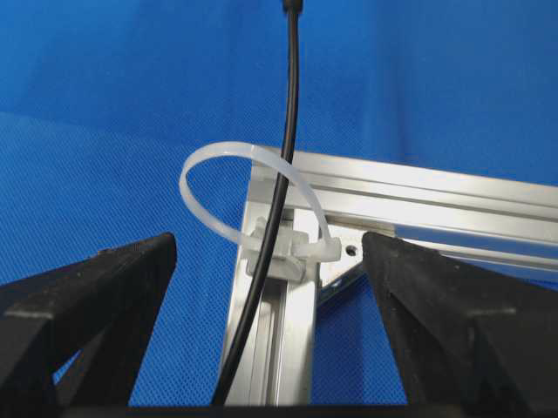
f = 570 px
> Find how much deeper the surface at <411, 325> is than the surface at <544, 379> in this image.
A: 3.4 cm B: 5.1 cm
B
> Could you figure out which of the surface at <397, 313> and the surface at <504, 339> is farther away?
A: the surface at <397, 313> B: the surface at <504, 339>
A
> Report the depth value at the surface at <14, 351>.
A: 8.1 cm B: 4.1 cm
A
> distance camera the surface at <547, 199>
A: 43.5 cm B: 21.0 cm
B
> Depth of the surface at <82, 152> from the viewer?
A: 235.4 cm B: 23.9 cm C: 109.8 cm D: 51.2 cm
B
> The surface at <14, 351> and the surface at <411, 325>: distance?
A: 8.3 cm B: 1.8 cm C: 3.9 cm D: 0.8 cm
A
